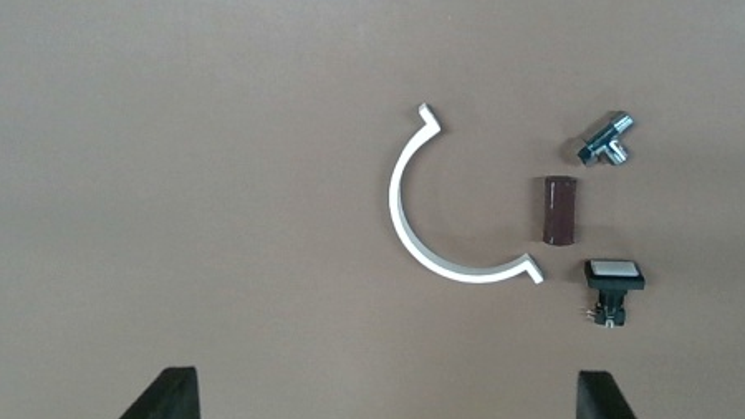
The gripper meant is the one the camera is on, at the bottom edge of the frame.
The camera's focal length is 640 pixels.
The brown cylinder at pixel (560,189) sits 44.2 centimeters from the gripper's fingertips.
